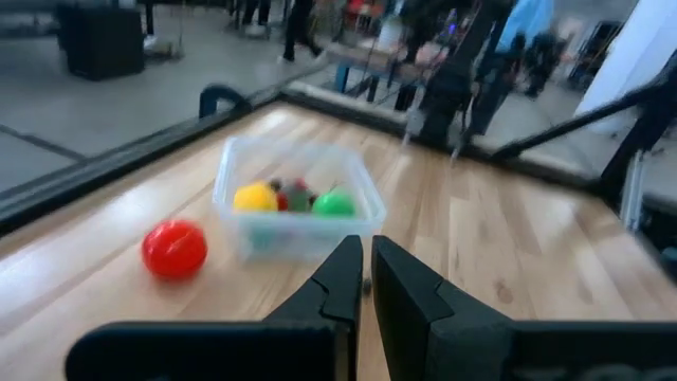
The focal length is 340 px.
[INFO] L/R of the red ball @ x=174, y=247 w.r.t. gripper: Left
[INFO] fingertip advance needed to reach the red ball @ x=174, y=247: 15.1 centimeters
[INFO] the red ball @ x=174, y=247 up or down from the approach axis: Down
